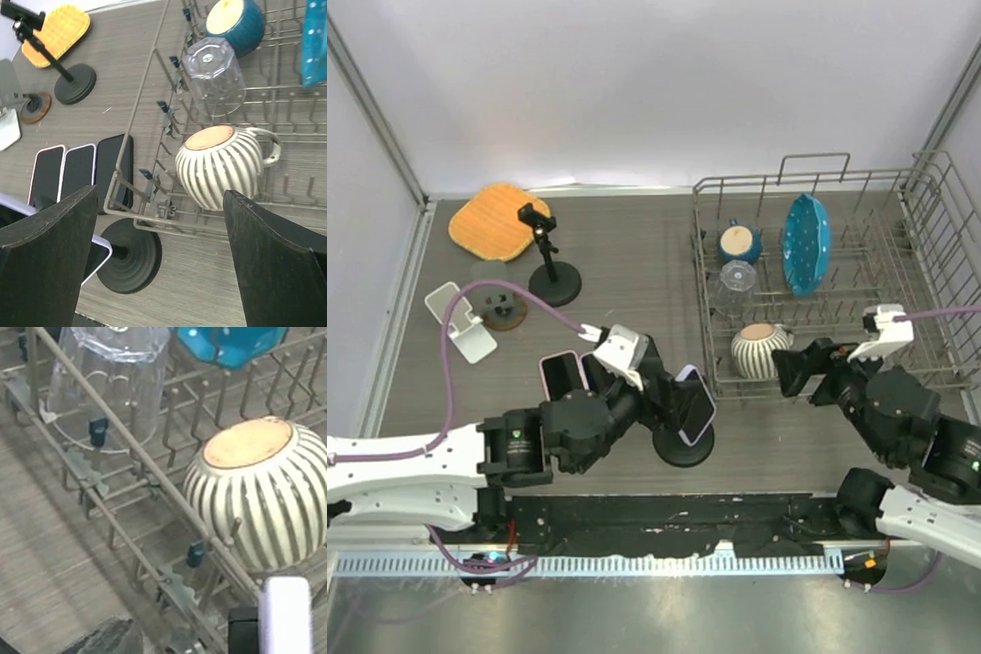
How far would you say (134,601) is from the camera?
0.43 meters

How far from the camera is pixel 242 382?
22.92 inches

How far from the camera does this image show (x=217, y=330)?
533mm

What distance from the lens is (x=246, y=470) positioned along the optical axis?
0.34 meters

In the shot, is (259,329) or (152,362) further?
(259,329)

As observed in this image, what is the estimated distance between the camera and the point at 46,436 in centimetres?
40.6

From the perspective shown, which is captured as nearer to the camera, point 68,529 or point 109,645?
point 109,645

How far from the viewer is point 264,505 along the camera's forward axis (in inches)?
13.36

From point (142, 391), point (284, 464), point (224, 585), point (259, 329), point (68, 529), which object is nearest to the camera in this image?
point (284, 464)

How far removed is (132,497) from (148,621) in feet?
0.36

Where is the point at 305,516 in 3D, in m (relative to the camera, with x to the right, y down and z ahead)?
(0.086, 0.015, 0.345)

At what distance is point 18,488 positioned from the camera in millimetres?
476

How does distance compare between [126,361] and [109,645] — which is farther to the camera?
[126,361]

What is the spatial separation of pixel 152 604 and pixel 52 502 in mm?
113

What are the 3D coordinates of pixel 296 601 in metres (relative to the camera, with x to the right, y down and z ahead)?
(0.034, 0.029, 0.146)

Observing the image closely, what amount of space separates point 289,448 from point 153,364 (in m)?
0.12

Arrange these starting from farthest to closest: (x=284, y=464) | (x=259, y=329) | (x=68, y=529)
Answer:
(x=259, y=329) → (x=68, y=529) → (x=284, y=464)

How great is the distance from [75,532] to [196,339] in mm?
221

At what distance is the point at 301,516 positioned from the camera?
0.34 m

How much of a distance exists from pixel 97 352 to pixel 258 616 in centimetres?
28.0

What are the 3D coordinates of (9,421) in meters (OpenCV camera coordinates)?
(-0.121, -0.053, 0.515)

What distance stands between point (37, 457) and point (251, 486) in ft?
0.71

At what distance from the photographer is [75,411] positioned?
1.445ft
